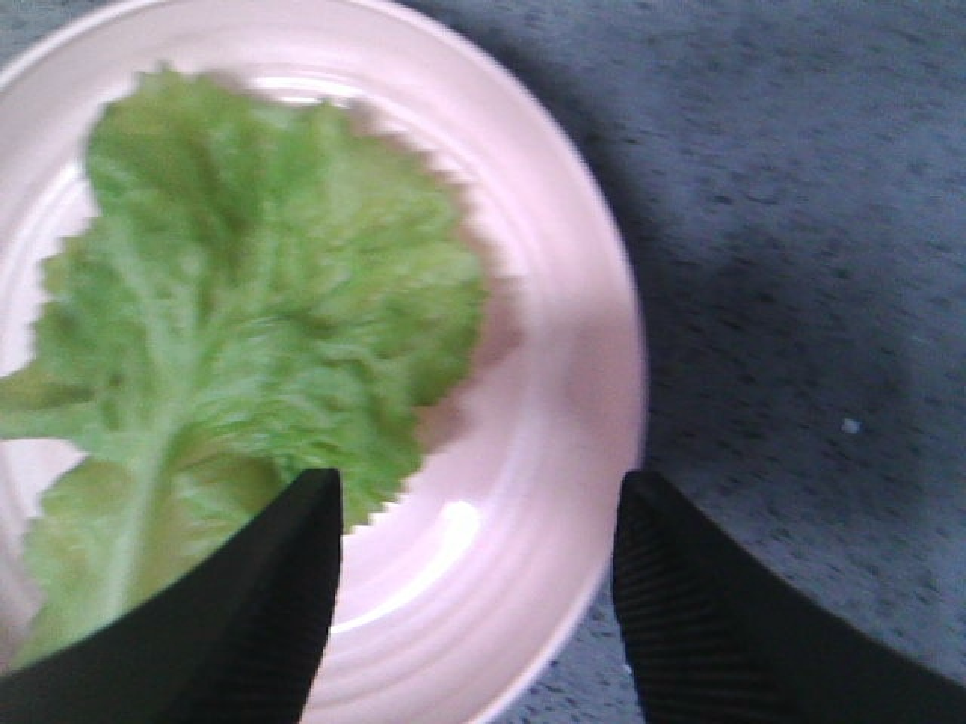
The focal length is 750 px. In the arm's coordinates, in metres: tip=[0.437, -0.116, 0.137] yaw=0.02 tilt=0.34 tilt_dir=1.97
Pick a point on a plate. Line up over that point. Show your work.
Plate: at (447, 625)
Spot straight below the gripper: (515, 440)
Gap right in the image ≈ -0.016 m
Gap up in the image ≈ -0.048 m
Image right, in the arm's axes = (cos(yaw), sin(yaw)) = (cos(0.02), sin(0.02)) = (1.000, 0.020)
Image up, in the arm's axes = (-sin(yaw), cos(yaw)) = (-0.020, 1.000)
Move = gap right × image right + gap up × image up = -0.016 × (1.000, 0.020) + (-0.048) × (-0.020, 1.000) = (-0.015, -0.048) m
Target = tip + move = (0.437, -0.116) + (-0.015, -0.048) = (0.422, -0.164) m
Distance to move = √((-0.015)² + (-0.048)²) = 0.050 m
Lined up already (within 0.02 m)? 0.050 ≥ 0.02, so no
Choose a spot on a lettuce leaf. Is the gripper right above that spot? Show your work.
Lettuce leaf: at (263, 302)
Spot straight below the gripper: (515, 440)
Gap right in the image ≈ -0.063 m
Gap up in the image ≈ 0.035 m
Image right, in the arm's axes = (cos(yaw), sin(yaw)) = (cos(0.02), sin(0.02)) = (1.000, 0.020)
Image up, in the arm's axes = (-sin(yaw), cos(yaw)) = (-0.020, 1.000)
Move = gap right × image right + gap up × image up = -0.063 × (1.000, 0.020) + 0.035 × (-0.020, 1.000) = (-0.064, 0.034) m
Target = tip + move = (0.437, -0.116) + (-0.064, 0.034) = (0.373, -0.082) m
Distance to move = √((-0.064)² + 0.034²) = 0.072 m
Lined up (within 0.02 m)? 0.072 ≥ 0.02, so no
